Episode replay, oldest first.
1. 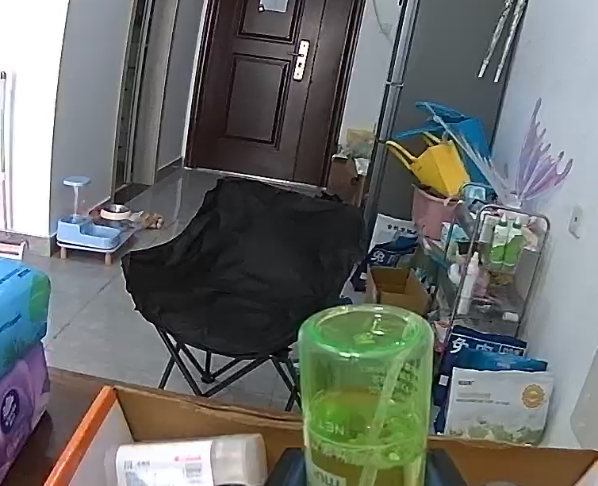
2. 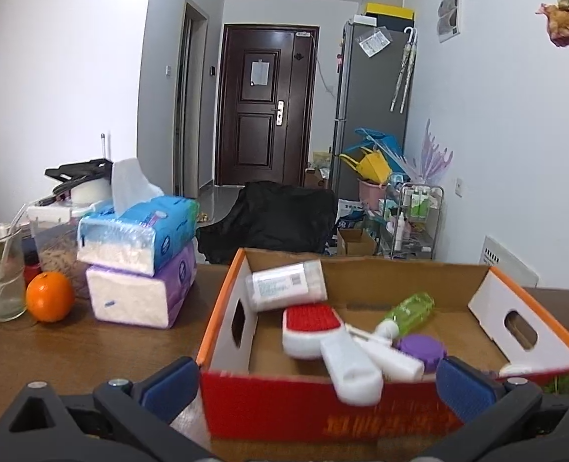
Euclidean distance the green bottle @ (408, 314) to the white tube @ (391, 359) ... 0.1 m
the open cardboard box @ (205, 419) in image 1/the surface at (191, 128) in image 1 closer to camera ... the open cardboard box @ (205, 419) in image 1
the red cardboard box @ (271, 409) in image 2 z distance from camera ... 0.2 m
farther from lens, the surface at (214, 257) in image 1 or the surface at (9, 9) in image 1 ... the surface at (9, 9) in image 1
